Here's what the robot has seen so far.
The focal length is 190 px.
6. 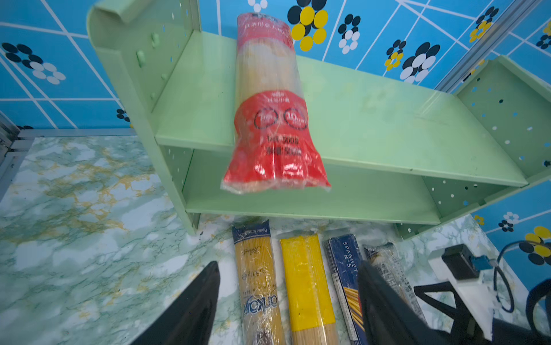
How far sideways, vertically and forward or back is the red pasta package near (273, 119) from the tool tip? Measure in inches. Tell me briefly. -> 0.3 inches left, 1.9 inches up and 3.4 inches forward.
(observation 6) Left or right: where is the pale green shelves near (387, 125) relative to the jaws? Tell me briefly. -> Looks like right.
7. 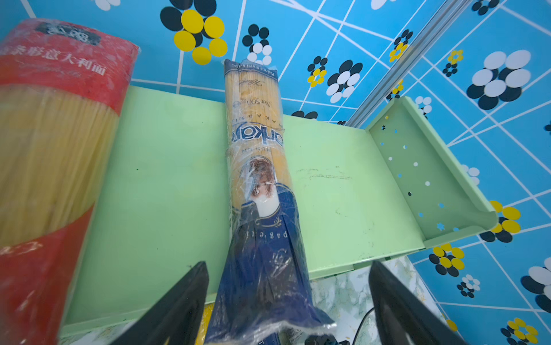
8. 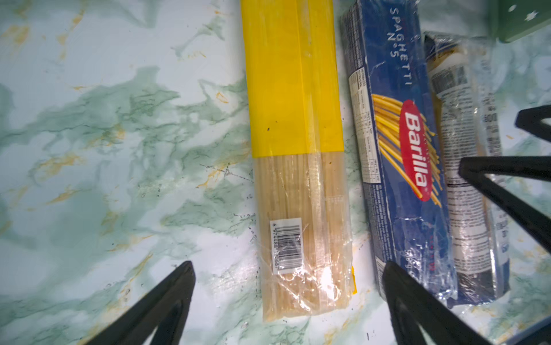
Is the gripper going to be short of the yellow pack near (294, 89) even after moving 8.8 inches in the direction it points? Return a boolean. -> false
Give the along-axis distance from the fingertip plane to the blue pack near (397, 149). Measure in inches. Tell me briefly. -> 3.7 inches ahead.
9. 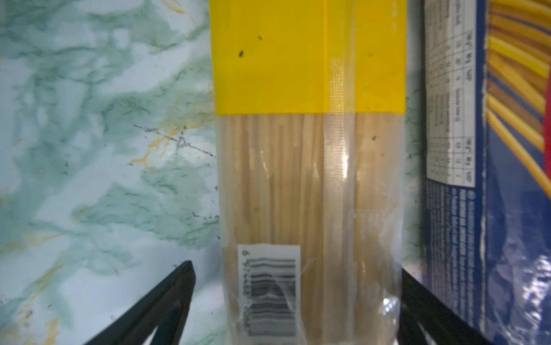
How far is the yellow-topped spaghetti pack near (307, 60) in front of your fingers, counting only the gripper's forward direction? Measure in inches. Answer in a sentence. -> I'd say 0.6 inches.
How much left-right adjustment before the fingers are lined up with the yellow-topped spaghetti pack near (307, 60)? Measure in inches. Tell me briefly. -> Probably 0.3 inches right.
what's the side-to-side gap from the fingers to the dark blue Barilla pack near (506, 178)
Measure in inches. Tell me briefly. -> Approximately 3.6 inches right.
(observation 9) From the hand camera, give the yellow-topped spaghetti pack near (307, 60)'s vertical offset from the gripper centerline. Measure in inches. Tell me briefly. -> Approximately 3.4 inches up.
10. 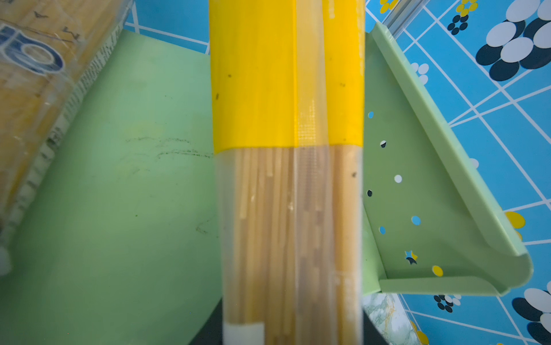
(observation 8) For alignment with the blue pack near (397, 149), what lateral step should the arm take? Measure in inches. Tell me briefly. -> 3.9 inches right, approximately.
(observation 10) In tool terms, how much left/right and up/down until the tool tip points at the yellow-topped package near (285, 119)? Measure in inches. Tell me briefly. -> 0.0 inches right and 2.8 inches up.
